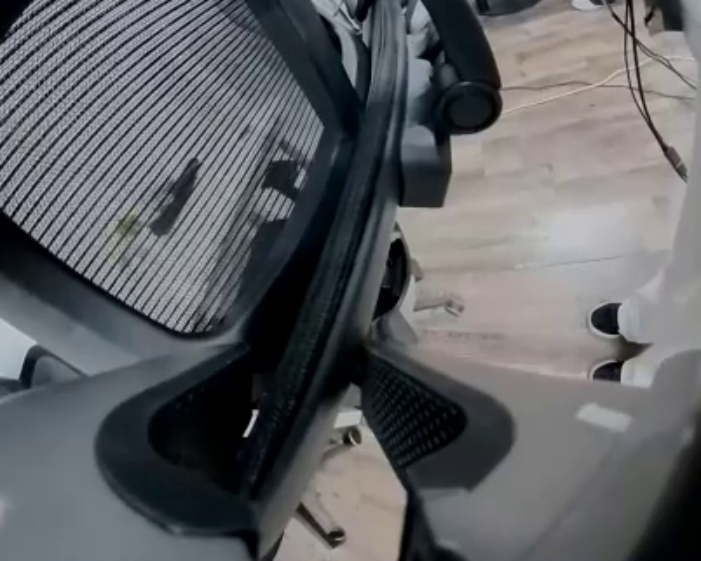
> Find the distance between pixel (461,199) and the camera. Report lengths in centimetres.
Somewhere near 114.0 cm.
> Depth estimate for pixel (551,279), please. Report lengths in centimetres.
Around 84.0 cm.
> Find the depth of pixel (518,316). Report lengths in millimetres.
Its depth is about 890 mm.
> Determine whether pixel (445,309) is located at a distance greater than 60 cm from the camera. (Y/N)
Y
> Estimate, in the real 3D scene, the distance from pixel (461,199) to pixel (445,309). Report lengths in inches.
Looks like 19.7 in.
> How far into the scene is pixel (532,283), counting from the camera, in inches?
It's roughly 34.7 in from the lens.
